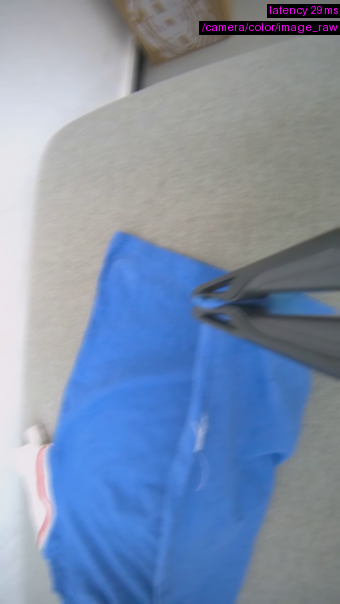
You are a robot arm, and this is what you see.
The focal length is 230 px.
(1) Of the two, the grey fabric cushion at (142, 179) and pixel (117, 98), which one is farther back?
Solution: Pixel (117, 98), by depth.
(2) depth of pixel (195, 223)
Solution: 0.224 m from the camera.
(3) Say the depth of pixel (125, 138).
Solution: Pixel (125, 138) sits about 0.276 m away.
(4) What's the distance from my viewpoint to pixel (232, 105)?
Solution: That's 0.217 m.
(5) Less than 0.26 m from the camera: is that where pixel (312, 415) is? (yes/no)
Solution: Yes.
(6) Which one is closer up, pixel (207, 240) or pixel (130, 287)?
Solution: Going with pixel (207, 240).
